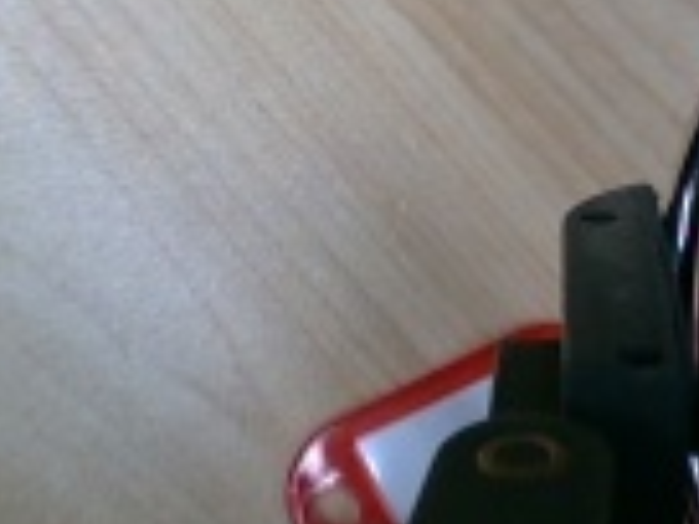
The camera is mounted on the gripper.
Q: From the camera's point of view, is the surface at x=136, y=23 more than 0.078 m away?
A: yep
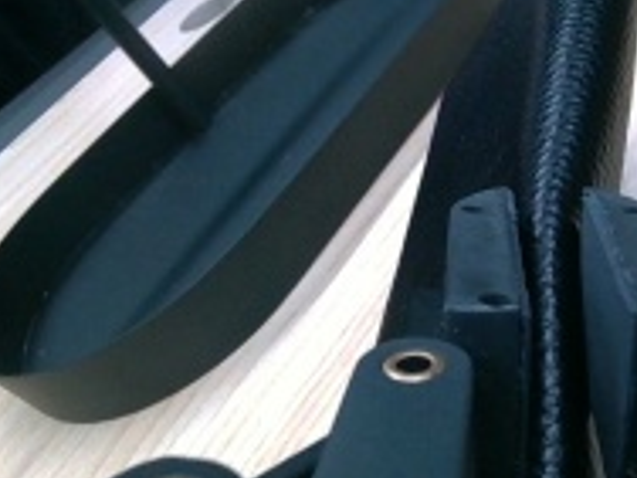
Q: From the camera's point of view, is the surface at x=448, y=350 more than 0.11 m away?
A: nope
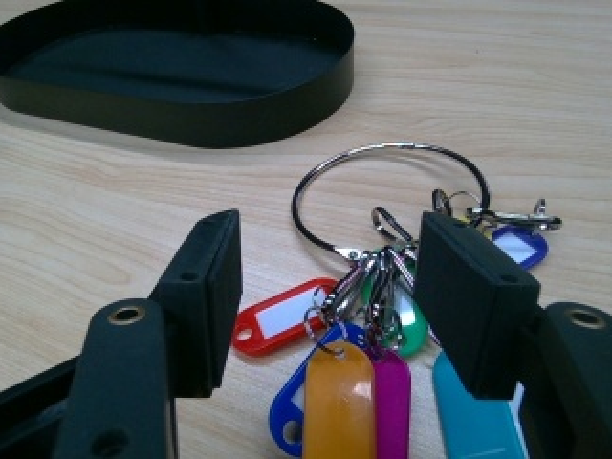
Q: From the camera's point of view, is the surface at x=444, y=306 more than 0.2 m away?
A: nope
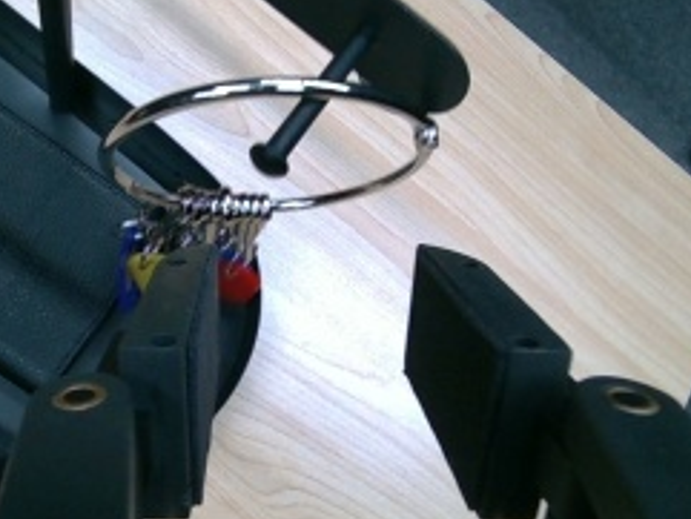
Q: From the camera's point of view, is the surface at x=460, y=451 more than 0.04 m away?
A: yep
